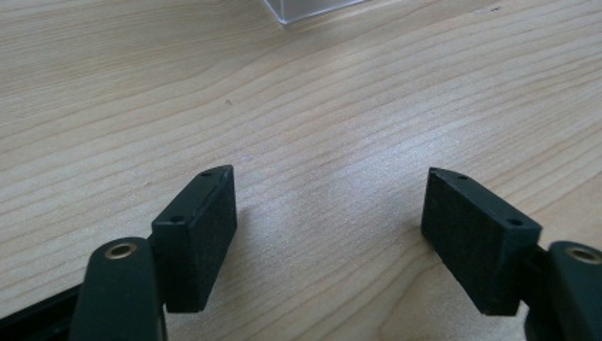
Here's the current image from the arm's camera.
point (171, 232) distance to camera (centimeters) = 7
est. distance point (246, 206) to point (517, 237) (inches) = 4
